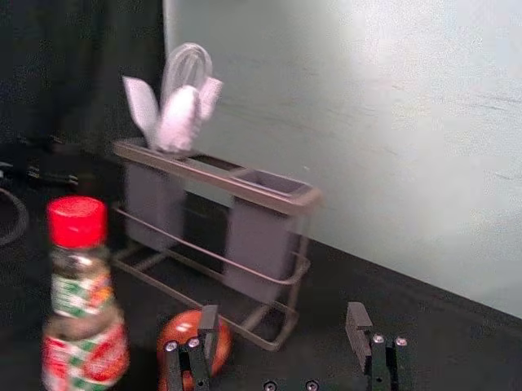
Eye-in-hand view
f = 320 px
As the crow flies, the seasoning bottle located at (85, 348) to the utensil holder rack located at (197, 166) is 206 mm.
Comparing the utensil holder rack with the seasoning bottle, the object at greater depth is the utensil holder rack.
